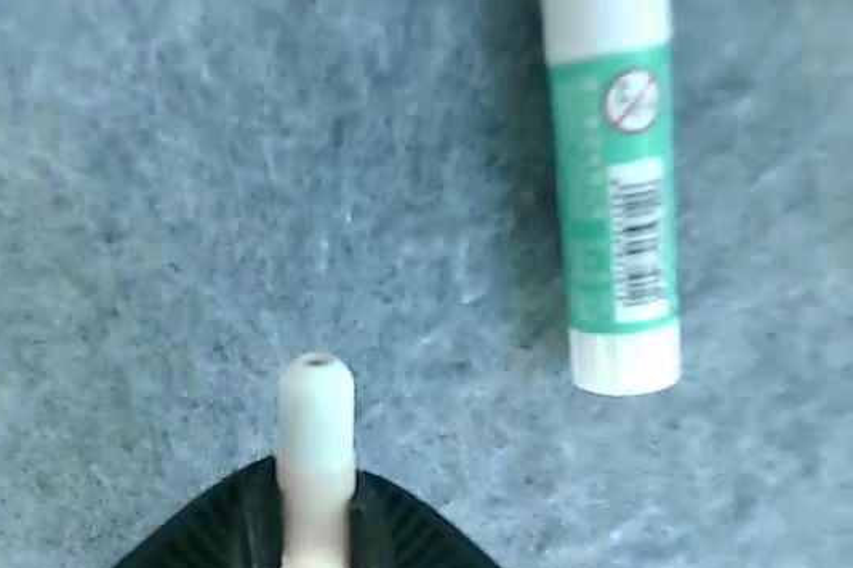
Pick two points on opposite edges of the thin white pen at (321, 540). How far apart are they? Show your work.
Real size ~ 1.0 cm
Edge pixels: (284, 541), (348, 540)
Size in the image = sqrt((348 - 284)**2 + (541 - 540)**2) = 64 px
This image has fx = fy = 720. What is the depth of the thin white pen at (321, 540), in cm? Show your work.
Distance = focal length * real size / size in the image = 720 * 1.0 / 64 = 11.2 cm
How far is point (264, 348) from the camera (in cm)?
14.4
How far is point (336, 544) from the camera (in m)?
0.116
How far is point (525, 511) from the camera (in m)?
0.157
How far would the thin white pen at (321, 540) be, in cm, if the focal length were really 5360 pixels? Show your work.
Distance = focal length * real size / size in the image = 5360 * 1.0 / 64 = 83.8 cm
